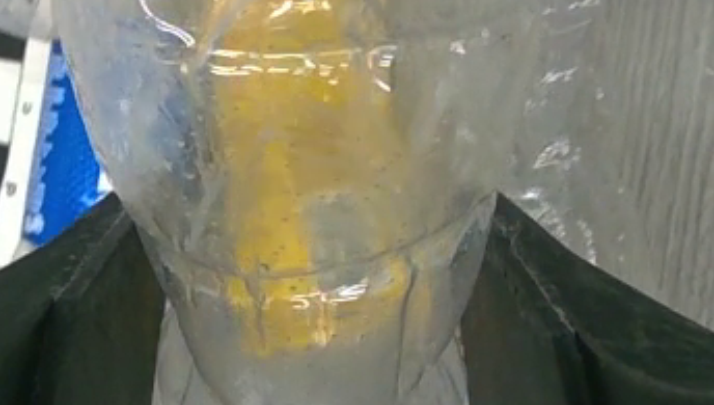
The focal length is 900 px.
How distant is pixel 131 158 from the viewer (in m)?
0.098

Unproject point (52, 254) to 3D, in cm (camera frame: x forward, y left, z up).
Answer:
(10.7, 3.6, -0.6)

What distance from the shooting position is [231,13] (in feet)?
0.284

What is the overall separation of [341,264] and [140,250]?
0.107 ft

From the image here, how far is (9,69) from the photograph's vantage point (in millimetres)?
401

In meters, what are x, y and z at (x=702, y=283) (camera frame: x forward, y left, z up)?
(0.296, -0.110, -0.025)

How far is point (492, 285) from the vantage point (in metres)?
0.110

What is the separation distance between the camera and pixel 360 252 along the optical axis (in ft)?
0.325

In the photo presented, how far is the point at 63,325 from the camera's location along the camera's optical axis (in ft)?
0.283

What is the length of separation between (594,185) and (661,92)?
0.124 ft

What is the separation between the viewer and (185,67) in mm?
89

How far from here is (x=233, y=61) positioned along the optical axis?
87 millimetres

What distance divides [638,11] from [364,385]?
228 mm

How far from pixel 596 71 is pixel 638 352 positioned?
9.37 inches

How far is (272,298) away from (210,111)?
0.023 meters

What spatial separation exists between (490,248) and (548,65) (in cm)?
20.8

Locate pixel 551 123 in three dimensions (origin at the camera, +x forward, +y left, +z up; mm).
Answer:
(310, -66, 28)

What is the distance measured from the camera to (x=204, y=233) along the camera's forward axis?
0.322ft
